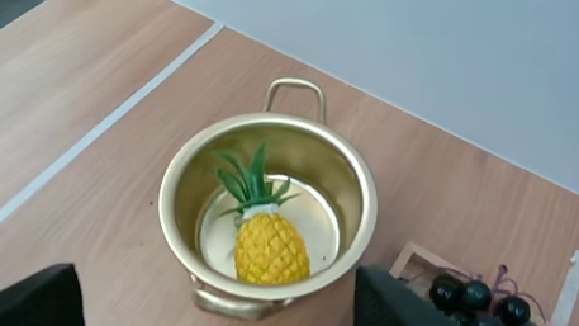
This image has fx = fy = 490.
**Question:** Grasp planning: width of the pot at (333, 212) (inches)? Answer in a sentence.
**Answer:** The pot at (333, 212) is roughly 6.4 inches across.

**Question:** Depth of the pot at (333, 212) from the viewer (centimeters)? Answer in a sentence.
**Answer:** The distance from the camera to the pot at (333, 212) is 43.5 centimeters.

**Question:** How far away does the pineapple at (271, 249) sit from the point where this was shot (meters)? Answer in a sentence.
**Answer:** The pineapple at (271, 249) has a depth from the camera of 0.361 meters.

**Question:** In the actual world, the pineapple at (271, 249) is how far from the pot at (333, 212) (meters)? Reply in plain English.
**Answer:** Straight-line distance, the pineapple at (271, 249) to the pot at (333, 212): 0.094 meters.

